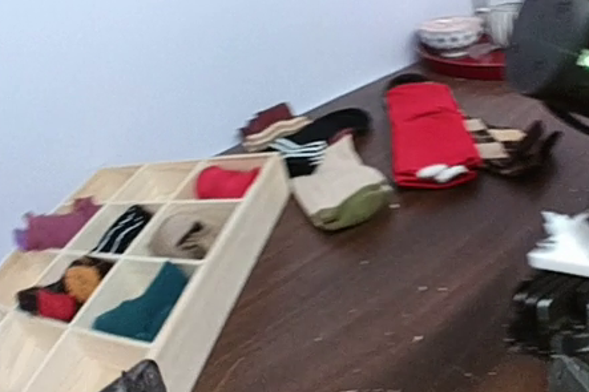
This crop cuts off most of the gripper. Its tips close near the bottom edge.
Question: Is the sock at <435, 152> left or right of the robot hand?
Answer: right

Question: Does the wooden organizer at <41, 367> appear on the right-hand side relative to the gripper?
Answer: no

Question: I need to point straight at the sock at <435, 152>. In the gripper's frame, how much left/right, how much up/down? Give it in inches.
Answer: 3.0 inches to the right, 3.7 inches down

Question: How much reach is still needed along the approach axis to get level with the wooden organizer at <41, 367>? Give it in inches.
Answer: around 3.4 inches

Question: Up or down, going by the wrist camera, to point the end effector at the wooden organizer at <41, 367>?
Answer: down

